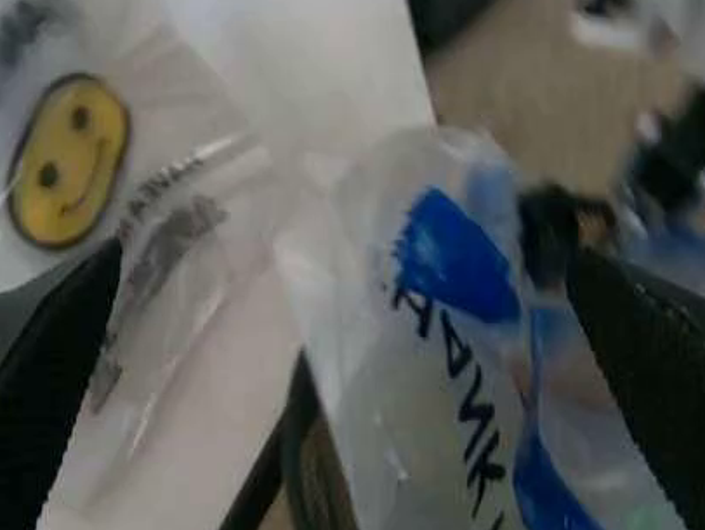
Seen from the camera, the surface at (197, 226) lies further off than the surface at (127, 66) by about 2.8 inches.
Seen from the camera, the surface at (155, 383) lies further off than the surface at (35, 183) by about 4.3 inches.
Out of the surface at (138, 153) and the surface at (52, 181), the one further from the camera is the surface at (138, 153).
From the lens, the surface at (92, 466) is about 18.4 inches away.
